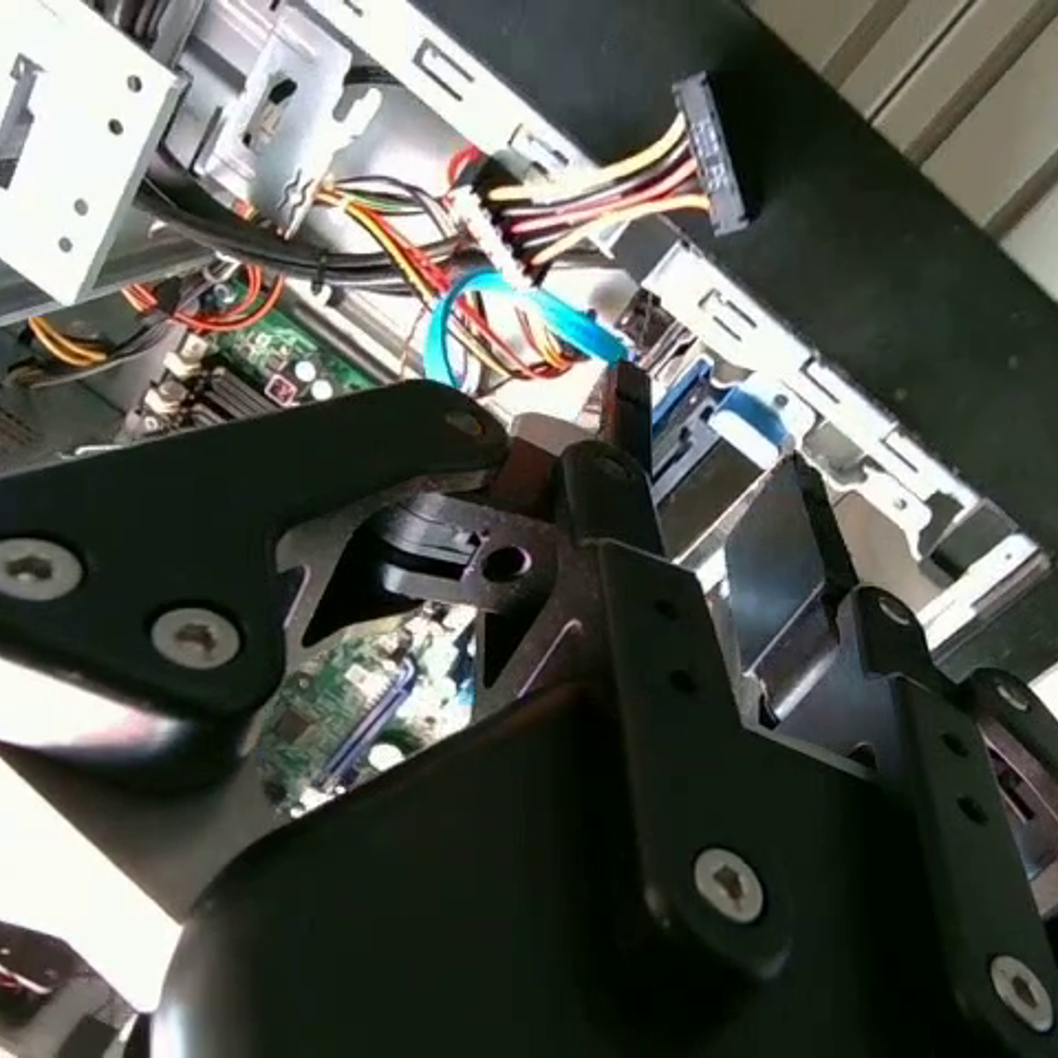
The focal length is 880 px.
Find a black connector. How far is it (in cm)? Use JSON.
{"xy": [693, 93], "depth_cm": 13.7}
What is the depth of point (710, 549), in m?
0.212
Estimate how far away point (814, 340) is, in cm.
16.6
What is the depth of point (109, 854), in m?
0.060
